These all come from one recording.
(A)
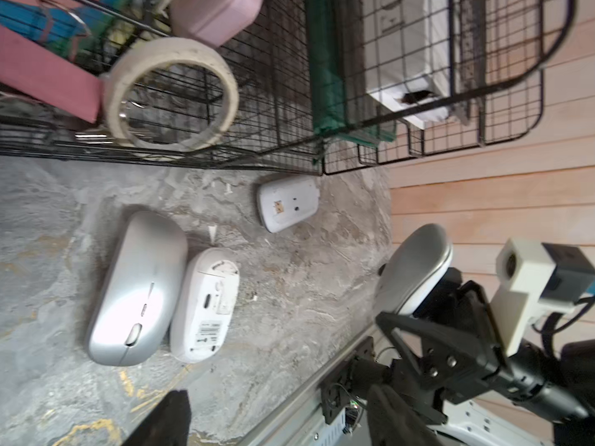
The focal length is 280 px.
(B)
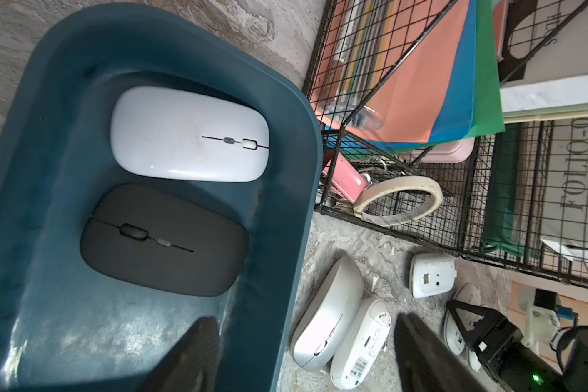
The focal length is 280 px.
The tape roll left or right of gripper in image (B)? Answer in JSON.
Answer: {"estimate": "right"}
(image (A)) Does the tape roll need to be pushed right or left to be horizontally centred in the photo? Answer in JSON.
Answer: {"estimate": "right"}
